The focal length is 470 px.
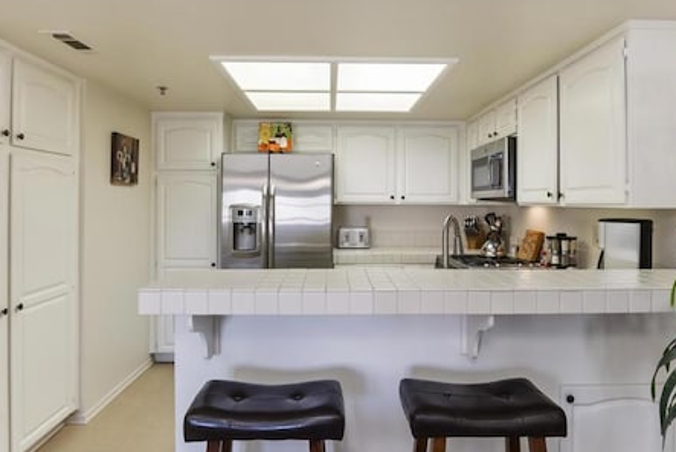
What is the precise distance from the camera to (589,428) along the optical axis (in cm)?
191

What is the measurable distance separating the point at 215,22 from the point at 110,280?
2110 millimetres

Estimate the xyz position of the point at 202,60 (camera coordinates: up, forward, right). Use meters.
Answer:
(0.87, 2.43, -0.72)

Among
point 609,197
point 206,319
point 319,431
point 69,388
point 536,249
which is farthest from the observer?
point 536,249

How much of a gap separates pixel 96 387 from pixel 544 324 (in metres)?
2.73

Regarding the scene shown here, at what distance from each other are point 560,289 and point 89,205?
268cm

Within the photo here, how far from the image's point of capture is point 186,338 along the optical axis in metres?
1.80

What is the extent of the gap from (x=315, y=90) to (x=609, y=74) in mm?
1558

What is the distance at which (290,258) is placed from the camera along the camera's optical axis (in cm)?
373

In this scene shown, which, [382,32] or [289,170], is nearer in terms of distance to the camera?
[382,32]

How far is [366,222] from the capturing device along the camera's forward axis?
15.2 feet

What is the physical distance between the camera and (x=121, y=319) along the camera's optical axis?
3.43 meters

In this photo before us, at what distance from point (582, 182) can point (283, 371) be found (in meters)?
1.65

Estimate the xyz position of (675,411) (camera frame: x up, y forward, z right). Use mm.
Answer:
(-446, 1197, 817)

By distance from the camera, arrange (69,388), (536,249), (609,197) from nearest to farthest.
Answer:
(609,197), (69,388), (536,249)

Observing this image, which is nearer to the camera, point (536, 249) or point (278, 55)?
point (278, 55)

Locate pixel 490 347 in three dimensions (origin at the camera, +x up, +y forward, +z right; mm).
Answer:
(-462, 1873, 586)

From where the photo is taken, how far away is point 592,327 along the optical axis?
1.88 m

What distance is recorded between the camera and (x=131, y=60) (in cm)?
246

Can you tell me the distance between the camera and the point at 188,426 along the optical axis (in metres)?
1.42

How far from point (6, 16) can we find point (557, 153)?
264 cm

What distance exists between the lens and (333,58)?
2213 mm

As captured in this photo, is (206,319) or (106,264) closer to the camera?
(206,319)
